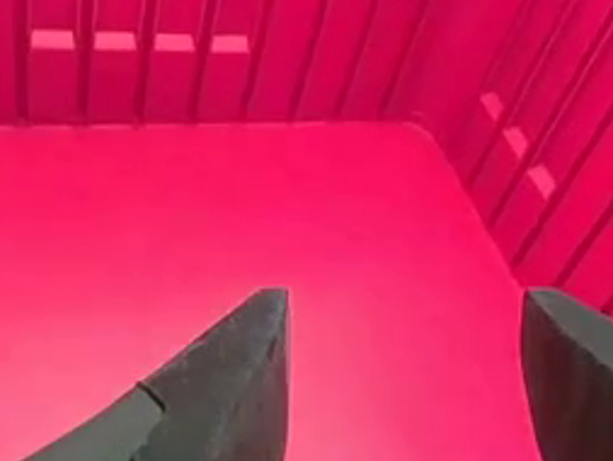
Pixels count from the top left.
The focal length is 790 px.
1. I'd like the distance from the camera to point 367,78.
[A] 7.6 cm
[B] 14.1 cm
[C] 48.2 cm
[D] 26.1 cm
[C]
2. Is point 374,202 nearer the camera than point 98,287, or is it the reverse?
[A] point 374,202
[B] point 98,287
[B]
3. Can you tell me which is farther away, point 8,394 or point 493,306?
[A] point 493,306
[B] point 8,394
[A]
4. Taking depth into account, what's the distance between point 98,287 and point 374,202?
[A] 159.1 cm
[B] 16.9 cm
[C] 35.6 cm
[D] 75.3 cm
[B]
5. If you measured straight from point 493,306 to point 98,302 with a ruler, what would you get?
[A] 20.7 cm
[B] 41.2 cm
[A]
